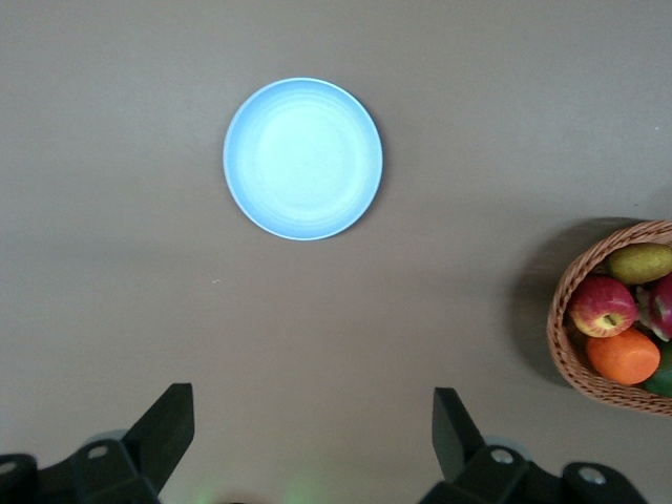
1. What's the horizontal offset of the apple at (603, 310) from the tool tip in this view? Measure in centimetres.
Close to 31.5 centimetres to the right.
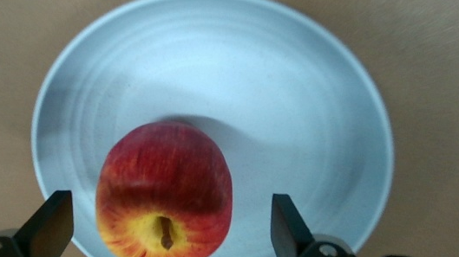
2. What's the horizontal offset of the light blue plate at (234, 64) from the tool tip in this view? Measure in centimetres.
Close to 3.3 centimetres to the right.
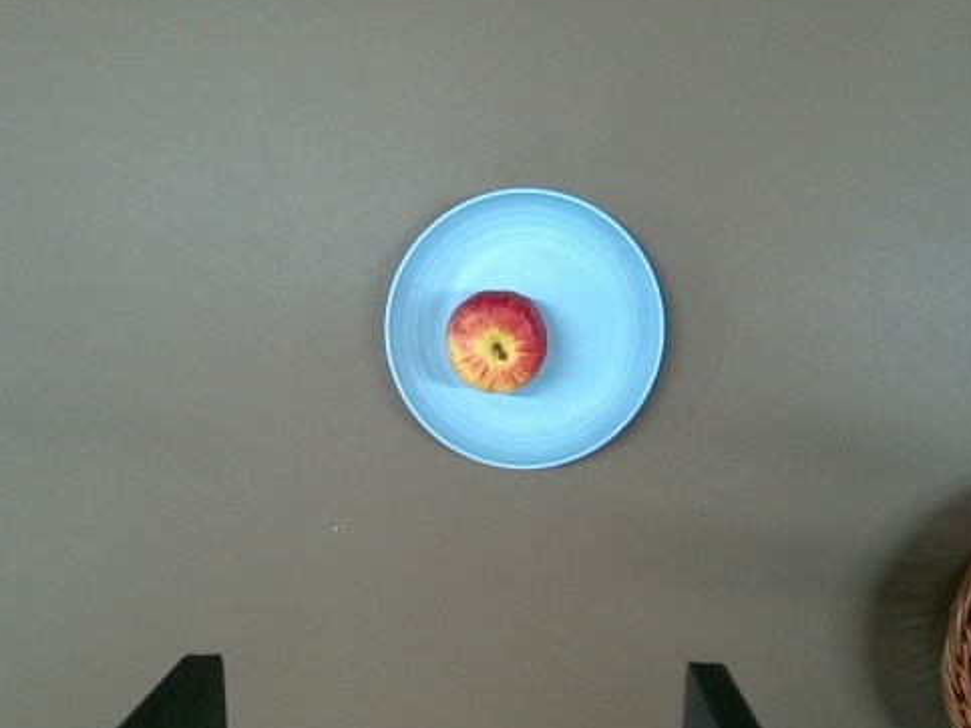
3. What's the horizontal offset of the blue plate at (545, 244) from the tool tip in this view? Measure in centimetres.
Close to 3.9 centimetres to the right.
